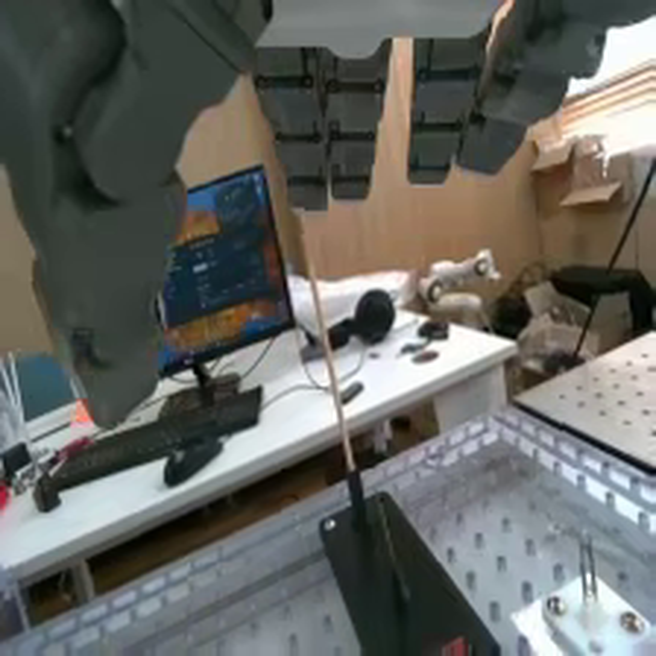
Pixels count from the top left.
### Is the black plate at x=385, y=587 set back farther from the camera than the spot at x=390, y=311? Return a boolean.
false

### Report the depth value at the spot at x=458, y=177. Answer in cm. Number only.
285

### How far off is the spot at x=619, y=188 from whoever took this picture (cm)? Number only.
253

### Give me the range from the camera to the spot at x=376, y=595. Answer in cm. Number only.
27

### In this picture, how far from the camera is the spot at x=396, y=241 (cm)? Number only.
274

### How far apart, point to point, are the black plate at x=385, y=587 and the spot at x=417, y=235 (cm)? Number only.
264

